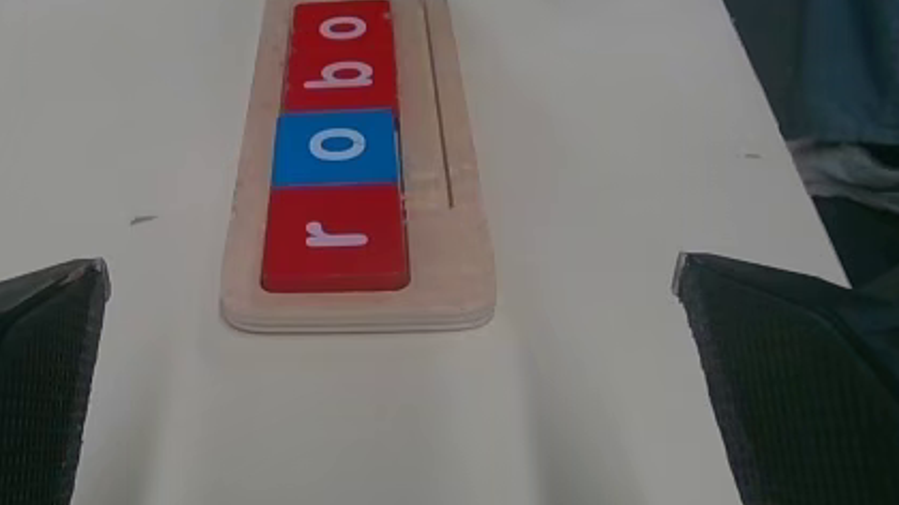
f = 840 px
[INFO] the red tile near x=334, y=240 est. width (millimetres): 31
